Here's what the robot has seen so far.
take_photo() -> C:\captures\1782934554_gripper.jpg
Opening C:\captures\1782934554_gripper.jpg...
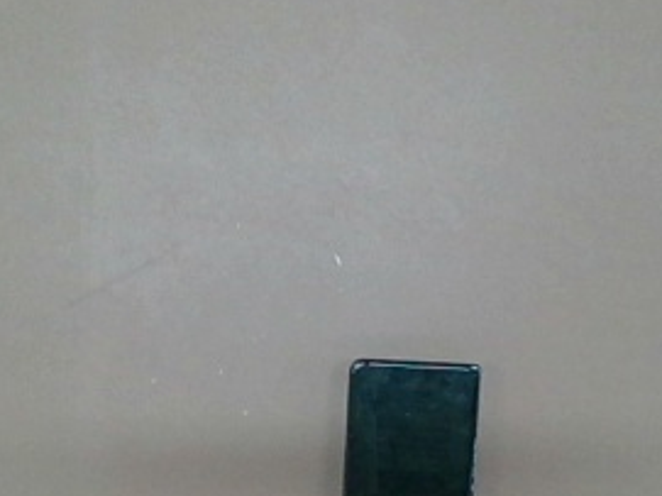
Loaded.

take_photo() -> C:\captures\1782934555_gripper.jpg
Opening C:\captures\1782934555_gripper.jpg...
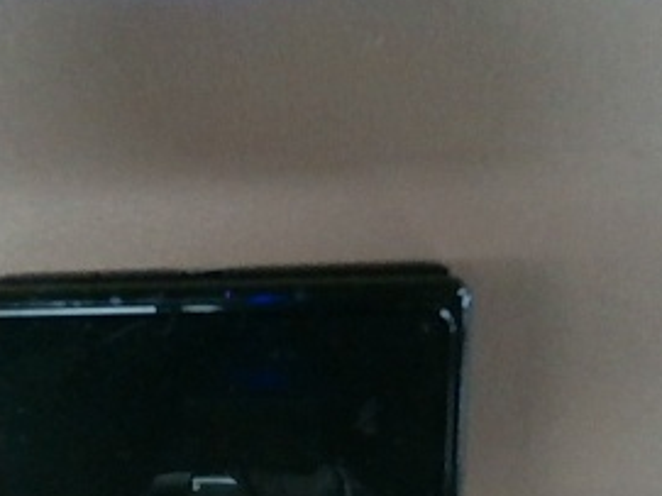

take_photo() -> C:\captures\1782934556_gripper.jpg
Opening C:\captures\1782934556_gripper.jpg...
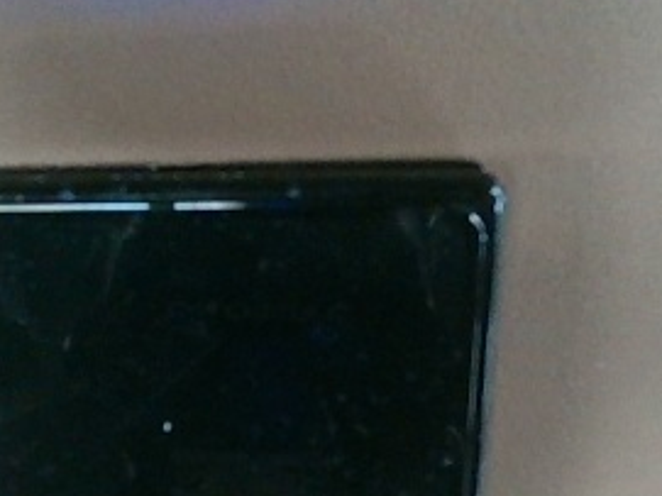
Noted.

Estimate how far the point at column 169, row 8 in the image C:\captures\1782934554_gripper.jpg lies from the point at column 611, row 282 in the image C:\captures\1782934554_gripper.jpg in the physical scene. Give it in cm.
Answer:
28.9
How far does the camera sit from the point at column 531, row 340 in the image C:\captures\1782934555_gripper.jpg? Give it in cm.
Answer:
14.4
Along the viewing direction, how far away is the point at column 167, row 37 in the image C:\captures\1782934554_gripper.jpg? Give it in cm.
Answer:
53.6
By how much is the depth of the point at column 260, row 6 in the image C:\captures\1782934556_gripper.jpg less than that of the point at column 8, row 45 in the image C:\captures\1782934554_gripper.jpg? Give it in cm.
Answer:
42.4
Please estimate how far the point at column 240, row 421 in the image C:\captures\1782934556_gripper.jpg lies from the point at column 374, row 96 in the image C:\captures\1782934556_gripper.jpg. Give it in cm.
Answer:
4.2
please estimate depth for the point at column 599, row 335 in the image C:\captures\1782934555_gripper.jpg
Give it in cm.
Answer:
14.5
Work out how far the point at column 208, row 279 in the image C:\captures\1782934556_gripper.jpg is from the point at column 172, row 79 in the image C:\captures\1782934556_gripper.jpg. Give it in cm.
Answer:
2.4
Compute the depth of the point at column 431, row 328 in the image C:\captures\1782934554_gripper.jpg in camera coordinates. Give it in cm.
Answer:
53.3
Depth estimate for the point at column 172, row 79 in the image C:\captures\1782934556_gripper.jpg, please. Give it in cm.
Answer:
11.2
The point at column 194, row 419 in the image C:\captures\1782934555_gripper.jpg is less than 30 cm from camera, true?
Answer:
Yes
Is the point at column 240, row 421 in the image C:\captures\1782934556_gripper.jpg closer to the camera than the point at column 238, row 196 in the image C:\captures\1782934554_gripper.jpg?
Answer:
Yes
